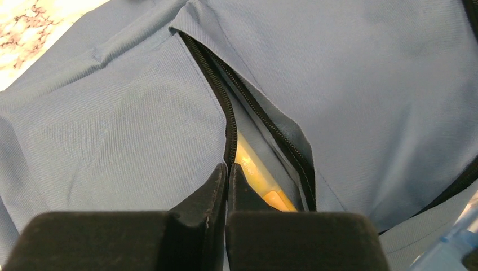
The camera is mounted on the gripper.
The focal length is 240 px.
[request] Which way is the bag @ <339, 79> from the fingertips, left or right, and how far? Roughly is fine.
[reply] Right by 9 centimetres.
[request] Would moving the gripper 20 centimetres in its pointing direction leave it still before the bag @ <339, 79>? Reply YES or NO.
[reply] NO.
